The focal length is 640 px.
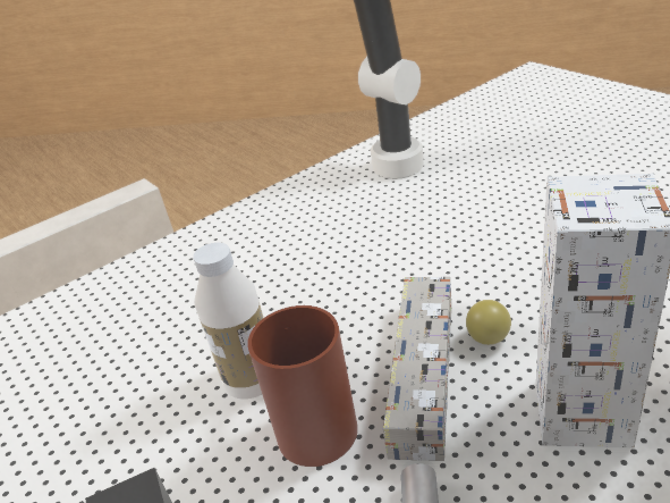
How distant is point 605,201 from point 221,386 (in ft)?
1.271

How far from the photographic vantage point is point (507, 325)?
58.6 centimetres

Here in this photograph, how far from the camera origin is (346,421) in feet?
1.702

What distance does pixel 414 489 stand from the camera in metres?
0.465

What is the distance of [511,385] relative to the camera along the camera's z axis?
56.3cm

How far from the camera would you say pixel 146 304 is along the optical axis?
0.741 m

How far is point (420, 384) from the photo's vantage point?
528 millimetres

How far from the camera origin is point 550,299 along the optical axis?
0.432 metres

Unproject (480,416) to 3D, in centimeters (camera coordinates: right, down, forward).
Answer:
(12.4, 14.1, 54.1)

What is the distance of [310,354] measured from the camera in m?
0.546

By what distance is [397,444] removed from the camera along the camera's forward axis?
1.663ft

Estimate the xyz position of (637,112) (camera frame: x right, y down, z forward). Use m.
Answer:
(0.464, -0.212, 0.957)

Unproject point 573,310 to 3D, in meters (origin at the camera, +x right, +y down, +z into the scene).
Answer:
(0.160, 0.040, 0.421)

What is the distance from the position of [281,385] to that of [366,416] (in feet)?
0.388
